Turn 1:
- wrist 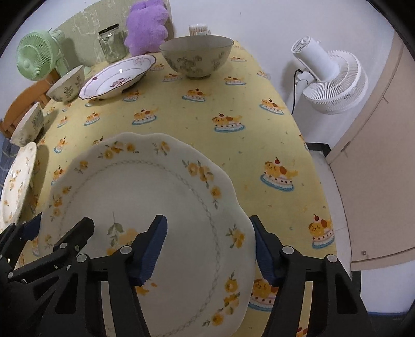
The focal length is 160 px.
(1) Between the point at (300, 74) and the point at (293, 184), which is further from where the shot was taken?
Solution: the point at (300, 74)
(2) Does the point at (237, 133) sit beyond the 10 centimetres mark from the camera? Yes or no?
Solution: yes
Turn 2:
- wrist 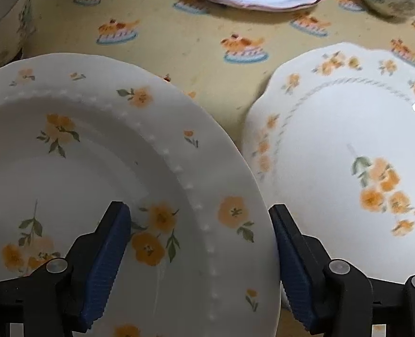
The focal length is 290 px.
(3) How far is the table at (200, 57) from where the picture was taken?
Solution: approx. 22.7 centimetres
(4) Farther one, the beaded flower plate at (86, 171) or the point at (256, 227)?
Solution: the beaded flower plate at (86, 171)
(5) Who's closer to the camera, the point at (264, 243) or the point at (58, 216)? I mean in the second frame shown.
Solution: the point at (264, 243)
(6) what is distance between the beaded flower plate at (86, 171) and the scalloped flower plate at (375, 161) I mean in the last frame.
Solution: approx. 19.4 centimetres
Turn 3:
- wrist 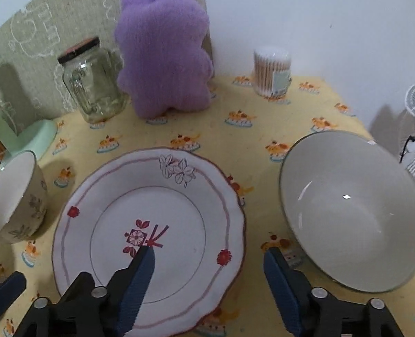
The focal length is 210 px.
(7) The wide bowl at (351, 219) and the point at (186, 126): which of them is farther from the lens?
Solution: the point at (186, 126)
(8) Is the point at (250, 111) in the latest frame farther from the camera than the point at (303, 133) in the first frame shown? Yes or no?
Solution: no
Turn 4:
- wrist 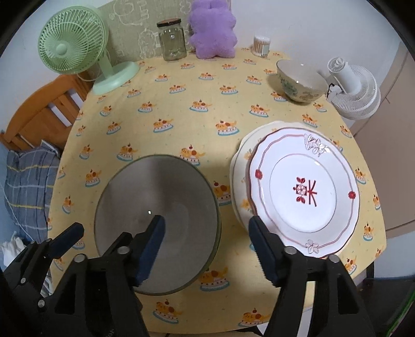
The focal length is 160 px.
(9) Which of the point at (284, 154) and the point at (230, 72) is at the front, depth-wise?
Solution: the point at (284, 154)
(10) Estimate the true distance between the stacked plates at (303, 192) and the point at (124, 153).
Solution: approx. 29.3 centimetres
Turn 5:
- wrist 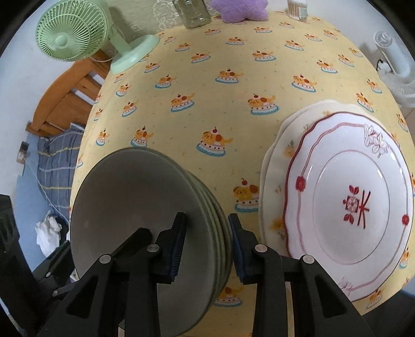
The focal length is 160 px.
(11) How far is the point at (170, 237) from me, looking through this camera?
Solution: approx. 8.6 centimetres
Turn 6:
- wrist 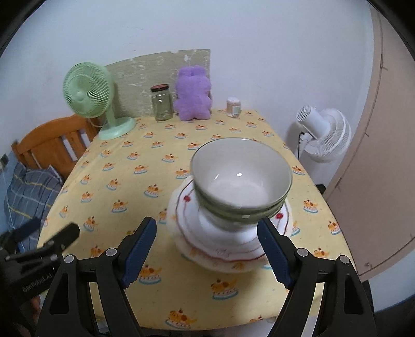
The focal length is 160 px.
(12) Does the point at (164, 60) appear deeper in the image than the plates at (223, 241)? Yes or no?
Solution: yes
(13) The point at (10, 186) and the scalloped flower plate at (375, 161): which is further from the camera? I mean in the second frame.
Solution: the scalloped flower plate at (375, 161)
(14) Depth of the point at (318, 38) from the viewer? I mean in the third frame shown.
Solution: approx. 30.7 centimetres
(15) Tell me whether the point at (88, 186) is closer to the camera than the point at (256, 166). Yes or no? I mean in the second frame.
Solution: yes
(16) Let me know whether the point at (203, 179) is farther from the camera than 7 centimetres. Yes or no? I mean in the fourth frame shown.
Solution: yes
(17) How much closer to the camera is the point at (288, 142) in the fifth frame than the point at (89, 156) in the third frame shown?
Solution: 15.1 centimetres
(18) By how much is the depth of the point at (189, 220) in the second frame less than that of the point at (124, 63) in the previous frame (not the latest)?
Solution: 19.7 centimetres
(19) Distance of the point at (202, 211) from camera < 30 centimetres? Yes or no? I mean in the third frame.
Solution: yes
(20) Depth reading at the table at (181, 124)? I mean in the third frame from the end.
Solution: approx. 27.4 centimetres
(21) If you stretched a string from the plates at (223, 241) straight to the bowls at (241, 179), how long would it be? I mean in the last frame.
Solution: approx. 9.8 centimetres
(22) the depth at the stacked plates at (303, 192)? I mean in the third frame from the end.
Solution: approx. 18.7 centimetres
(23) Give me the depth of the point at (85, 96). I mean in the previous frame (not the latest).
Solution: approx. 54.4 centimetres
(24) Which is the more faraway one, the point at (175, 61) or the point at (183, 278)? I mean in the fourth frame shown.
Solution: the point at (175, 61)
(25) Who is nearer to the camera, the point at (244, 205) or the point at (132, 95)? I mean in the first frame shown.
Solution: the point at (244, 205)
